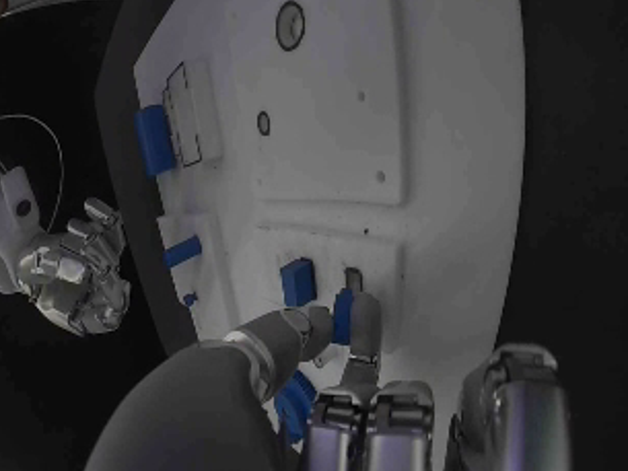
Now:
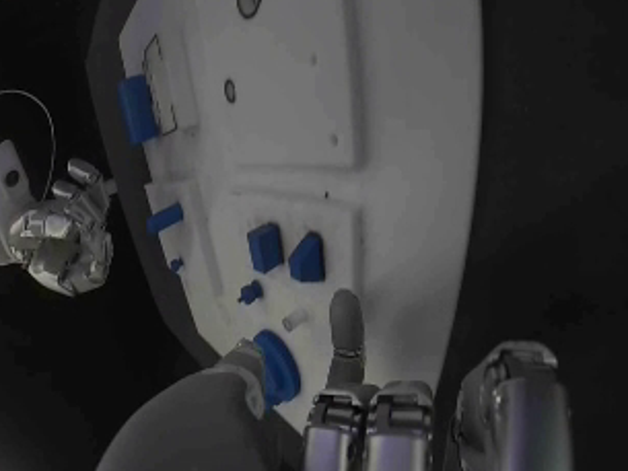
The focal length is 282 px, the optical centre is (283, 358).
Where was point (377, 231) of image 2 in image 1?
[419, 267]
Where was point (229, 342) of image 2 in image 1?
hidden
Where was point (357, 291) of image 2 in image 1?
[396, 326]
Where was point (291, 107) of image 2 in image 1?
[333, 142]
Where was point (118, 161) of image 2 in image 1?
[127, 194]
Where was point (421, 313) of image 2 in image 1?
[461, 346]
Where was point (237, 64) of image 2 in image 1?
[274, 97]
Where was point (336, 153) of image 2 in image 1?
[382, 189]
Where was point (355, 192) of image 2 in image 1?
[398, 228]
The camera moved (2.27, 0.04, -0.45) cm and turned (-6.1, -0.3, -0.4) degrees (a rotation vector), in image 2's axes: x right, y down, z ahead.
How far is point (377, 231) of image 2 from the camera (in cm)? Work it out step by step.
In image 1: (419, 267)
Lens distortion: too large to triangulate
Depth by eye ~ 12.7 cm
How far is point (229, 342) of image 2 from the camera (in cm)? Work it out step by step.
In image 1: hidden, so can't triangulate
Depth by eye ~ 36.3 cm
